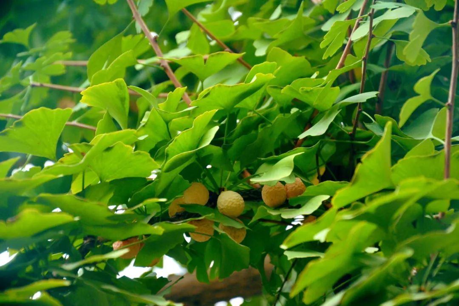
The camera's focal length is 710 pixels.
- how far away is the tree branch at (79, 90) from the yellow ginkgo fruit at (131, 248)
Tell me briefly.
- Best guess: 28.1 cm.
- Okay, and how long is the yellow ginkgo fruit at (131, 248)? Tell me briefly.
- Looks like 2.6 cm.
